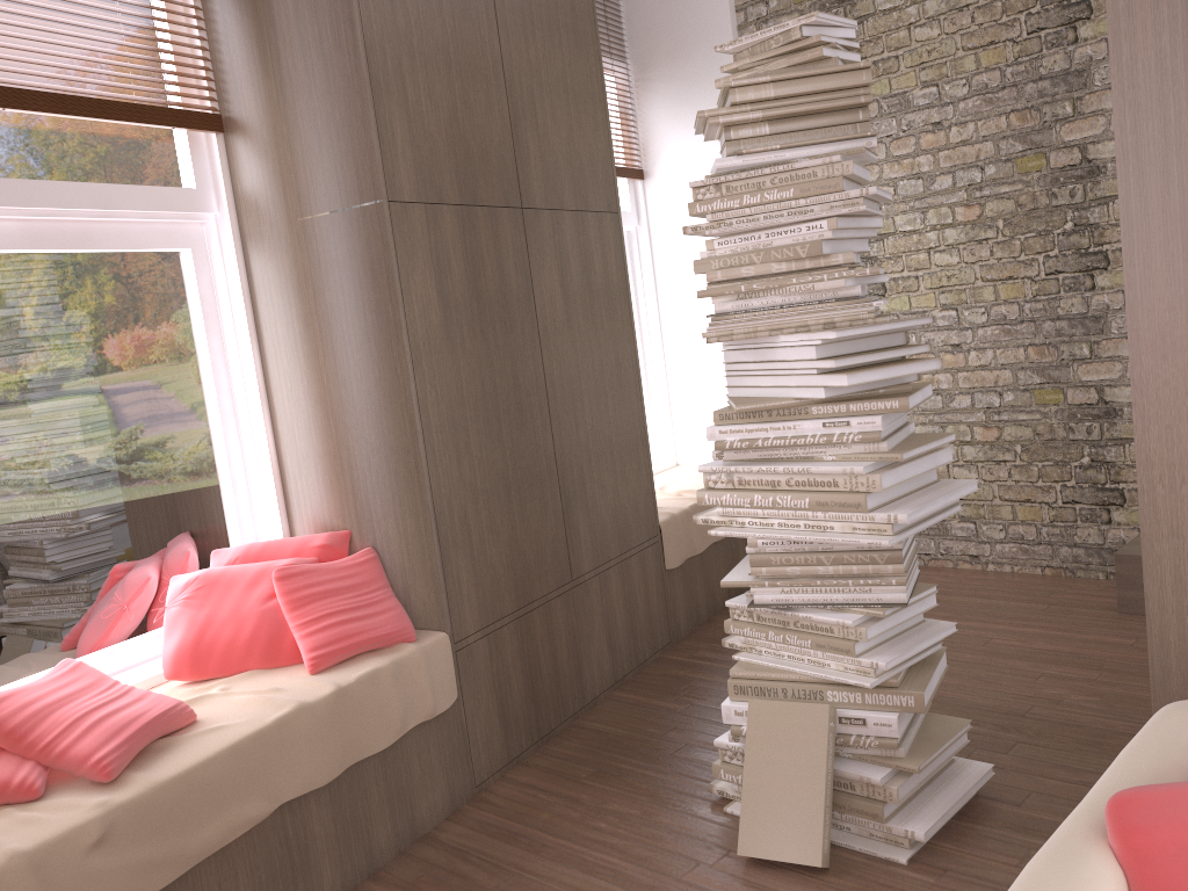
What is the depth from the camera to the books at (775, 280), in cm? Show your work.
Opposite edges: (697, 291), (865, 269)
Actual span parallel to the image plane ≈ 45.8 cm
Span in the image = √((865 − 697)² + (291 − 269)²) = 169 px
Focal length ≈ 1030 px
Depth = focal length × actual span / span in the image = 1030 × 45.8 / 169 = 279.1 cm
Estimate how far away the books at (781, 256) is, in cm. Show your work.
Opposite edges: (693, 266), (867, 241)
Actual span parallel to the image plane ≈ 47.7 cm
Span in the image = √((867 − 693)² + (266 − 241)²) = 176 px
Depth = focal length × actual span / span in the image = 1030 × 47.7 / 176 = 279.2 cm
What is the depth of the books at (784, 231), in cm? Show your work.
Opposite edges: (706, 245), (882, 218)
Actual span parallel to the image plane ≈ 47.8 cm
Span in the image = √((882 − 706)² + (245 − 218)²) = 178 px
Depth = focal length × actual span / span in the image = 1030 × 47.8 / 178 = 276.6 cm
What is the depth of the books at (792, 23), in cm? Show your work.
Opposite edges: (714, 47), (856, 27)
Actual span parallel to the image plane ≈ 37.5 cm
Span in the image = √((856 − 714)² + (47 − 27)²) = 143 px
Depth = focal length × actual span / span in the image = 1030 × 37.5 / 143 = 270.1 cm
